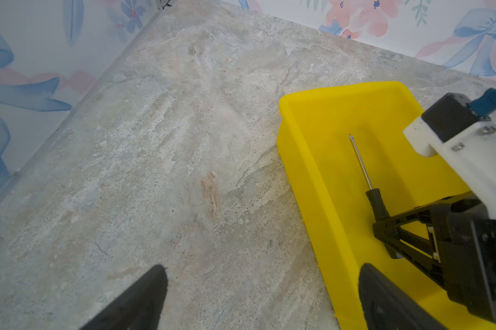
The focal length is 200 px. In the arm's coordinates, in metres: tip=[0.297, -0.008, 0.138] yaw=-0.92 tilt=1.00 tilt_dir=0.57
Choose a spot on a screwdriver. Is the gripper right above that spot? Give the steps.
Screwdriver: at (372, 194)
Where the gripper would land: (245, 280)
Error right in the image ≈ 0.154 m
Error up in the image ≈ 0.086 m
Image right, in the arm's axes = (cos(yaw), sin(yaw)) = (cos(-0.92), sin(-0.92)) = (0.606, -0.796)
Image up, in the arm's axes = (-sin(yaw), cos(yaw)) = (0.796, 0.606)
Move = error right × image right + error up × image up = 0.154 × (0.606, -0.796) + 0.086 × (0.796, 0.606) = (0.162, -0.070) m
Target = tip + move = (0.297, -0.008) + (0.162, -0.070) = (0.459, -0.078) m
Length of the move = √(0.162² + (-0.070)²) = 0.176 m
Lined up (within 0.02 m)? 0.176 ≥ 0.02, so no
